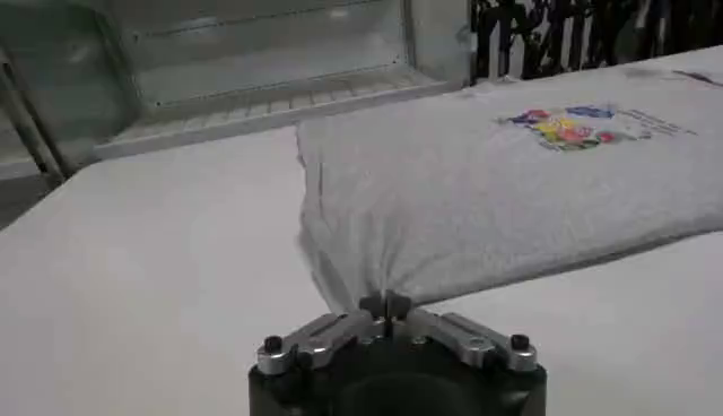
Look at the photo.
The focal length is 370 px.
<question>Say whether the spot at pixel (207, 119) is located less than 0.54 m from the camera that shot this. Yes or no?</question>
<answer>No.</answer>
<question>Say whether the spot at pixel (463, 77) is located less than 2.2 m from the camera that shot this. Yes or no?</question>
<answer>Yes.</answer>
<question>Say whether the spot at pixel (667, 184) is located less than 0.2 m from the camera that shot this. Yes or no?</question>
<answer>No.</answer>
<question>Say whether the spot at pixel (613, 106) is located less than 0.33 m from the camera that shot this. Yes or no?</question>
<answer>No.</answer>
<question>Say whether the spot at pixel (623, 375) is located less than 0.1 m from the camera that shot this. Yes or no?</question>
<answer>No.</answer>
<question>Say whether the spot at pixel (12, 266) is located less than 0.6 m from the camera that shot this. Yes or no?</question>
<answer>Yes.</answer>
